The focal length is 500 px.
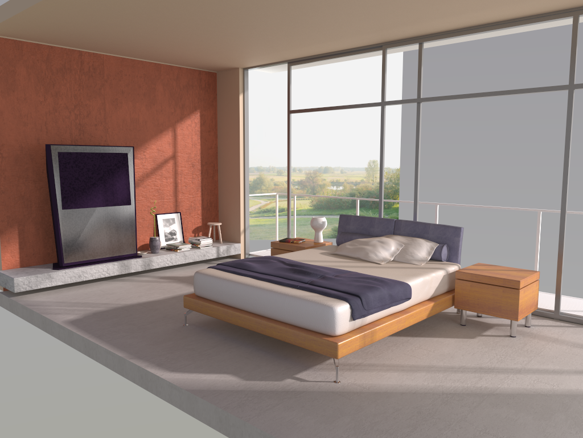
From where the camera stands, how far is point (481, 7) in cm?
497

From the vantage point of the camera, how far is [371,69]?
25.5m

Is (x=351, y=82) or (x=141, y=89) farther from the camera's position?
(x=351, y=82)

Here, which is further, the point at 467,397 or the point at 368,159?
the point at 368,159

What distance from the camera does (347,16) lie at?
5284mm

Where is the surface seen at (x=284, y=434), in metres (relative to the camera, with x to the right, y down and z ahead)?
(-0.04, 1.31, 3.08)

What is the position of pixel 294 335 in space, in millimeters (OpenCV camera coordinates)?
(21, 932, 4062)

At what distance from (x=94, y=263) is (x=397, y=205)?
21.4 meters

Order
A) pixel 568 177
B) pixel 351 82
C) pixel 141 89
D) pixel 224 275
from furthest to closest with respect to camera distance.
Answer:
pixel 351 82
pixel 141 89
pixel 568 177
pixel 224 275

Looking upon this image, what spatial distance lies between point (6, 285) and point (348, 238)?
13.8 ft

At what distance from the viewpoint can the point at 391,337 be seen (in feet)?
15.6

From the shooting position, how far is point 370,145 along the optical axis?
25914 mm

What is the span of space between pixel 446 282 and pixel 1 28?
5.73 m

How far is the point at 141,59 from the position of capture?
7.56 m

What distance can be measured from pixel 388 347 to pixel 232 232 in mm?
4635

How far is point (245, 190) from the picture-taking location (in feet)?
27.8

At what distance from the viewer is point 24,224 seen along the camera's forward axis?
21.4 ft

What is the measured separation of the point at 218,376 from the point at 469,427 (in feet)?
6.01

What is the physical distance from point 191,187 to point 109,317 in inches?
136

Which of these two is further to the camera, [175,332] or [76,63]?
[76,63]

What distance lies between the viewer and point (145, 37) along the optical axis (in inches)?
245

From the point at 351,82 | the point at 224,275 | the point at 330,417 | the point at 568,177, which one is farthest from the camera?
the point at 351,82

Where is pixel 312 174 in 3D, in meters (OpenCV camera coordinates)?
(1.09, -2.27, 25.67)
